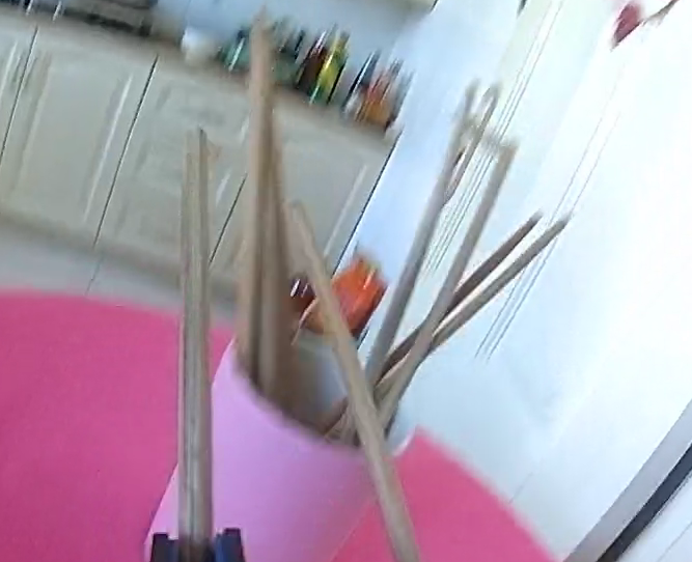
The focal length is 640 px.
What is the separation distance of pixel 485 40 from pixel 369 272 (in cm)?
73.4

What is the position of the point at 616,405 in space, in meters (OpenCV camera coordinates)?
(0.273, 0.109, 0.585)

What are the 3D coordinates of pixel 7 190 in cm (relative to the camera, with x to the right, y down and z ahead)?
(-113.5, -35.0, 197.0)

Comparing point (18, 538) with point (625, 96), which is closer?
point (18, 538)

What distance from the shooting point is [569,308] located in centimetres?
73.2

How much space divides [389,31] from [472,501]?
224.2 cm

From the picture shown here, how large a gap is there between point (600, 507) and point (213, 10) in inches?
88.24

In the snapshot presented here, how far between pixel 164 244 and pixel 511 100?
1.41m

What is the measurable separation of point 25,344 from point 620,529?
54.1cm

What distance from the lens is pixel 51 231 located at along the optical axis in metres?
2.06

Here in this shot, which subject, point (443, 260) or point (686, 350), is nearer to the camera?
point (686, 350)

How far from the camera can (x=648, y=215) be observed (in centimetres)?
64.6

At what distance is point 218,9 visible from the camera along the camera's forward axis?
2.27 metres

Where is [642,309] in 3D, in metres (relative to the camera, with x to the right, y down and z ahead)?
(0.306, 0.016, 0.605)

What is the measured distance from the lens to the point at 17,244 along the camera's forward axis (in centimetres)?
197.8

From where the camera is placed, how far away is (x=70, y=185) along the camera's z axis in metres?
2.00

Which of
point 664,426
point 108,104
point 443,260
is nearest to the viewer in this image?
point 664,426

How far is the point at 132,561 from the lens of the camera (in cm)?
25.0

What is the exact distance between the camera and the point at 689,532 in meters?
0.48

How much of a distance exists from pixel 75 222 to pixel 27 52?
621 millimetres

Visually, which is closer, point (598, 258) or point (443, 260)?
point (598, 258)

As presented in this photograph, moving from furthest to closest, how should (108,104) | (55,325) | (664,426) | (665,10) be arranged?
(108,104)
(665,10)
(664,426)
(55,325)

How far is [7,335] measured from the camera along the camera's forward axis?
35.2 cm
